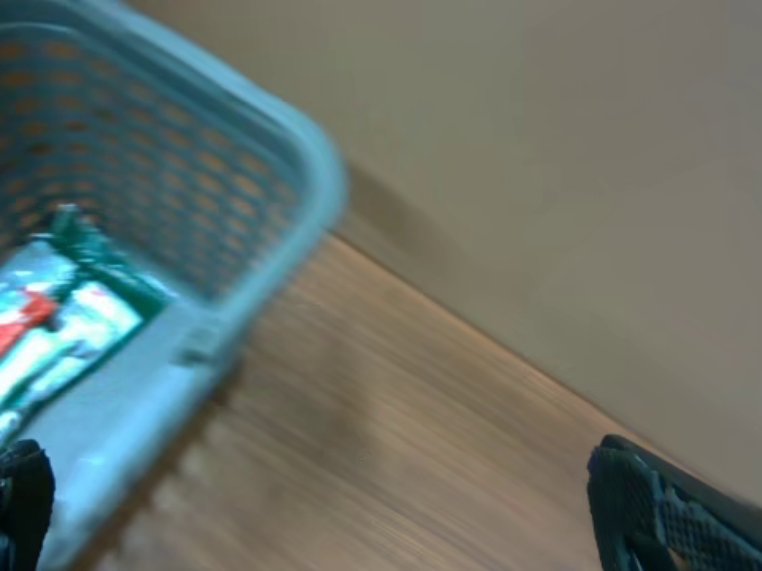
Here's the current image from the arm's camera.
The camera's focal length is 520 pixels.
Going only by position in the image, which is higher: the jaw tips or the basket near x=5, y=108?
The basket near x=5, y=108.
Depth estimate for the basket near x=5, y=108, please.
393 mm.
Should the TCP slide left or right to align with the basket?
Left.
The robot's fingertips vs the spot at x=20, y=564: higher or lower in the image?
Higher.
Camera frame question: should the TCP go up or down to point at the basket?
Up.
